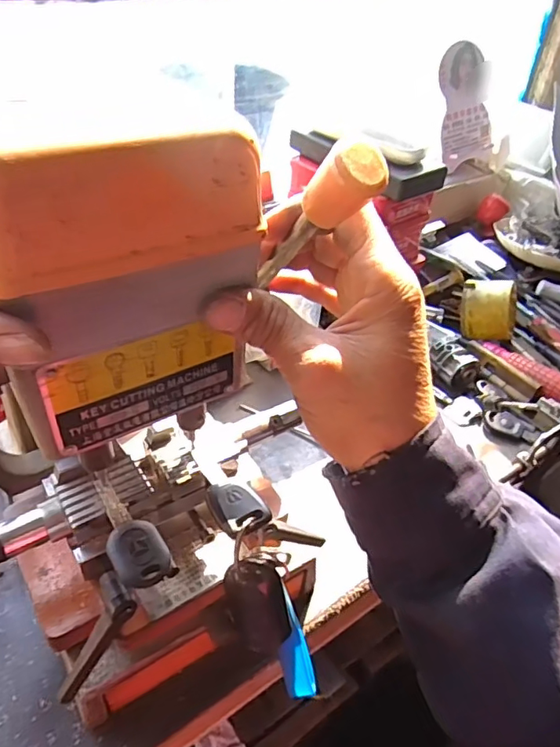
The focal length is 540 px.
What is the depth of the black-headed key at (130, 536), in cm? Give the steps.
Opposite edges: (95, 474), (154, 584)
True size ≈ 6.2 cm
Apparent size = √((154 - 95)² + (584 - 474)²) = 125 px
Depth = focal length · true size / apparent size = 540 · 6.2 / 125 = 26.8 cm
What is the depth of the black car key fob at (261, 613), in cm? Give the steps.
Opposite edges: (248, 559), (269, 656)
True size ≈ 5.5 cm
Apparent size = √((269 - 248)² + (656 - 559)²) = 99 px
Depth = focal length · true size / apparent size = 540 · 5.5 / 99 = 30.0 cm
